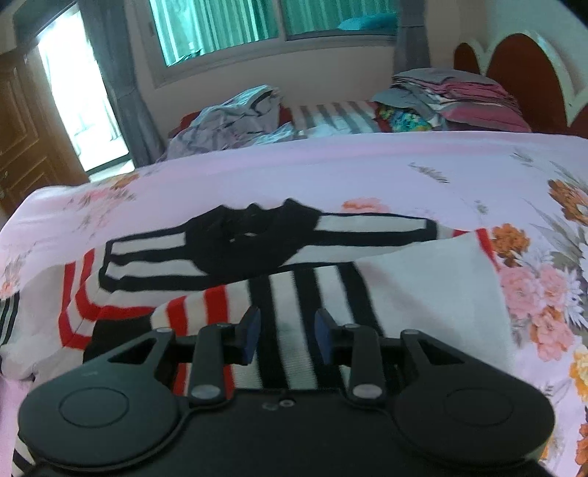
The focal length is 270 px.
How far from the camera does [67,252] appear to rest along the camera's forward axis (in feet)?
1.082

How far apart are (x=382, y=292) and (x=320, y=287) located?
0.052 meters

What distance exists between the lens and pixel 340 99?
1547 mm

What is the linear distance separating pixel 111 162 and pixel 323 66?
7.977ft

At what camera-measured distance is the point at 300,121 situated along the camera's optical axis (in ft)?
4.438

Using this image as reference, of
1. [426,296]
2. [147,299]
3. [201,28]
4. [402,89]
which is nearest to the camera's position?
[426,296]

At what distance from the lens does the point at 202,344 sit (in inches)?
3.10

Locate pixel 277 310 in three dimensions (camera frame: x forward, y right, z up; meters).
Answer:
(0.216, -0.010, -0.049)

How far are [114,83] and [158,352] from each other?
194.2 centimetres

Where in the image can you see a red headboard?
[524,72]

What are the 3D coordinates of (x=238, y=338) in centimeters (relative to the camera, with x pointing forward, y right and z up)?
(9.2, -1.8, -3.1)

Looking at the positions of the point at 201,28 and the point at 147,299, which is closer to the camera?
the point at 147,299

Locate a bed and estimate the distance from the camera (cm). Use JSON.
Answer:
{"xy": [330, 168], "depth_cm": 37.1}

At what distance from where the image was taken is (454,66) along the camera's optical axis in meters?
1.273

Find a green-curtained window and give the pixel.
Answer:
[271,22]

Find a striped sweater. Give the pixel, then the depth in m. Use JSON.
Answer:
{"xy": [330, 259], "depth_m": 0.251}

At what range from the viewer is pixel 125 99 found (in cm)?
133.7

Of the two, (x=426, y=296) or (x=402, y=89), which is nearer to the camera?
(x=426, y=296)

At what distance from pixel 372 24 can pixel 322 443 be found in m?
2.194

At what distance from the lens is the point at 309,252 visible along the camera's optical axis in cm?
26.1

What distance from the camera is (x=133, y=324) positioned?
0.714 ft
